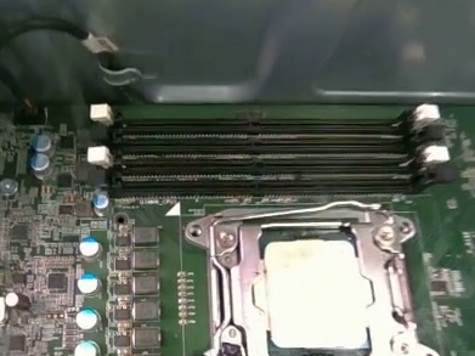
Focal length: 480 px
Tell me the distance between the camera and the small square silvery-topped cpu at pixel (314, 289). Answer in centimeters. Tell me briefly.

I'd say 19.8 centimeters.

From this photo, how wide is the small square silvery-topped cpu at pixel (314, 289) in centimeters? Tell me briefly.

The small square silvery-topped cpu at pixel (314, 289): about 4.9 centimeters.

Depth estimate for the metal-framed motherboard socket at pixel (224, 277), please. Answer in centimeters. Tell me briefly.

Looks like 20.1 centimeters.

